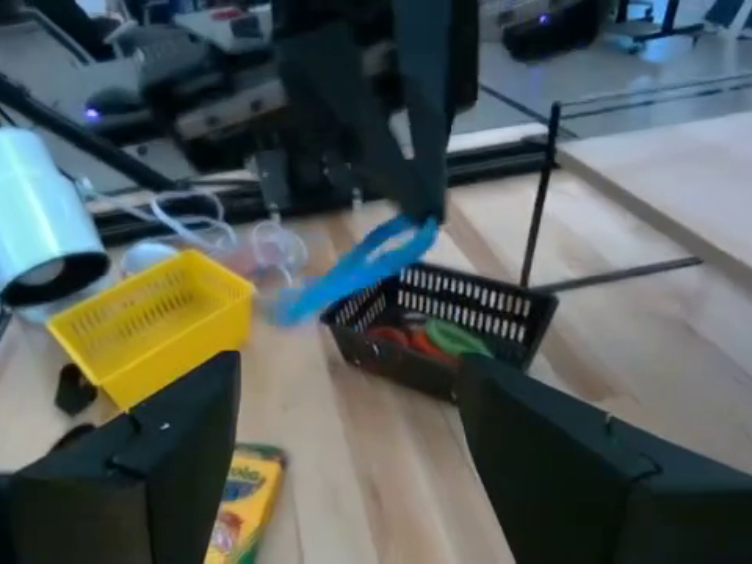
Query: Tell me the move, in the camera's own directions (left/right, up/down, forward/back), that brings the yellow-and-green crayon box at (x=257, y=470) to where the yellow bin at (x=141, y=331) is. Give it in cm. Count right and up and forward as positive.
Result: (-12.8, 8.3, 15.4)
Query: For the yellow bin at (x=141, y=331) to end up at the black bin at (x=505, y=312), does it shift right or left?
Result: right
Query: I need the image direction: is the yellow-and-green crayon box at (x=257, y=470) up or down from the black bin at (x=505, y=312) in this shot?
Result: down
